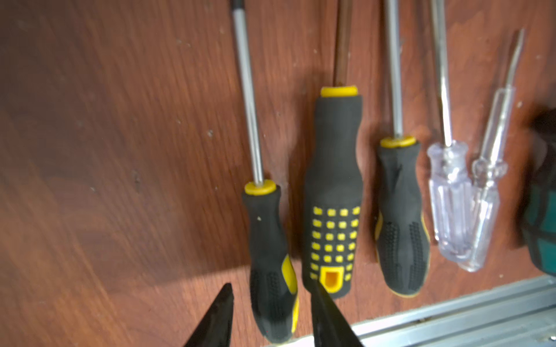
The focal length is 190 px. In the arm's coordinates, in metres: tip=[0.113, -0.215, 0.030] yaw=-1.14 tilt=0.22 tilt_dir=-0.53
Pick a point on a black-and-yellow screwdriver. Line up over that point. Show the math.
Black-and-yellow screwdriver: pixel (333, 178)
Spot straight below the gripper: (274, 286)
Gap right in the image: about 0.025 m
Gap up in the image: about 0.051 m
Image right, in the arm's axes = (cos(yaw), sin(yaw)) = (cos(-1.14), sin(-1.14)) = (0.418, -0.909)
Image up, in the arm's axes = (-sin(yaw), cos(yaw)) = (0.909, 0.418)
Move = gap right * image right + gap up * image up = 0.025 * (0.418, -0.909) + 0.051 * (0.909, 0.418) = (0.057, -0.001) m
New position = tip + move = (0.113, -0.215) + (0.057, -0.001) = (0.170, -0.216) m
Length of the move = sqrt(0.057^2 + (-0.001)^2) = 0.057 m
Lined up before moving (within 0.02 m)? 0.057 >= 0.02, so no
